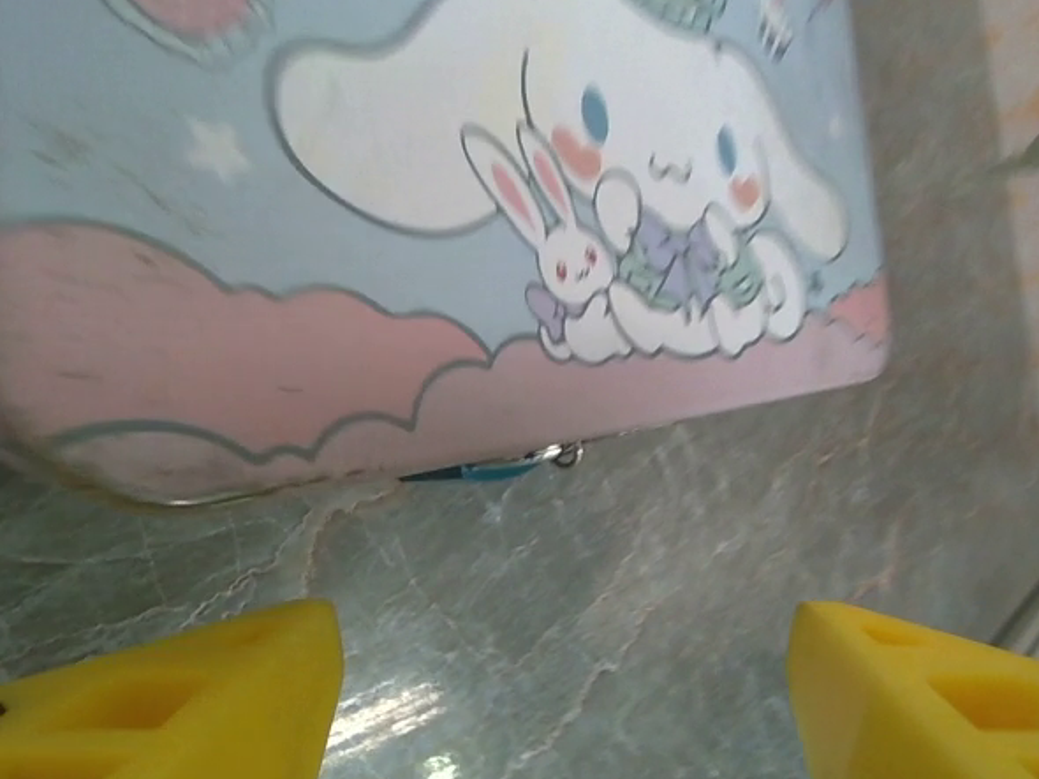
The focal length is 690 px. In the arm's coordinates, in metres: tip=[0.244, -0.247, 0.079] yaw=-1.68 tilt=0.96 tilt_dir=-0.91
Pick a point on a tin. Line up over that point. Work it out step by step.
Tin: pixel (353, 305)
Going straight down, the gripper lands at: (328, 585)
Gap right in the picture ~ -0.036 m (as if seen from straight overhead; perspective puts the point's pixel right of the landing spot)
Gap up in the picture ~ 0.038 m
Picture right, in the arm's axes = (cos(yaw), sin(yaw)) = (cos(-1.68), sin(-1.68)) = (-0.109, -0.994)
Picture up, in the arm's axes = (-sin(yaw), cos(yaw)) = (0.994, -0.109)
Move = gap right * picture right + gap up * picture up = -0.036 * (-0.109, -0.994) + 0.038 * (0.994, -0.109) = (0.042, 0.032) m
Target = tip + move = (0.244, -0.247) + (0.042, 0.032) = (0.286, -0.215) m
Distance to move = sqrt(0.042**2 + 0.032**2) = 0.053 m
Lined up before moving (within 0.02 m)? 0.053 >= 0.02, so no
